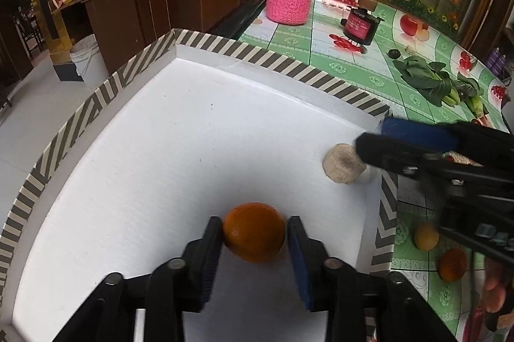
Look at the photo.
Q1. A crop window starts centred on the image; to move it farther from the brown round fruit at pixel [427, 236], should it slide left or right?
A1. left

Q2. Which way, right or left, would the brown round fruit at pixel [427, 236] travel in the picture if someone kicked it straight away from the orange at pixel [254, 228]?
A2. right

